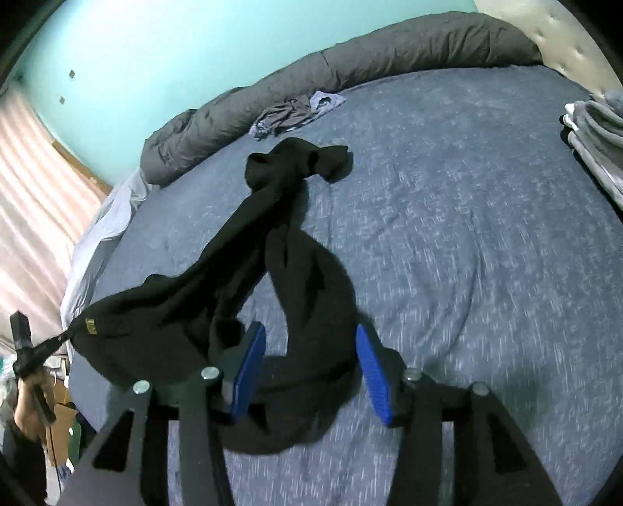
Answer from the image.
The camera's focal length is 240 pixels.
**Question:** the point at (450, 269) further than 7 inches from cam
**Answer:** yes

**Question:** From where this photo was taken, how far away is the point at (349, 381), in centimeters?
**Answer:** 20.6 centimeters

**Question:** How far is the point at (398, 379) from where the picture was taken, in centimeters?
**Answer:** 7.3 centimeters

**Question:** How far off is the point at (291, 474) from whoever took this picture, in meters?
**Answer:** 0.174 meters

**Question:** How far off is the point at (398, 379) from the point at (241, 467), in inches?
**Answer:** 9.7 inches

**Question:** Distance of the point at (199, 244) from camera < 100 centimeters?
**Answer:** yes

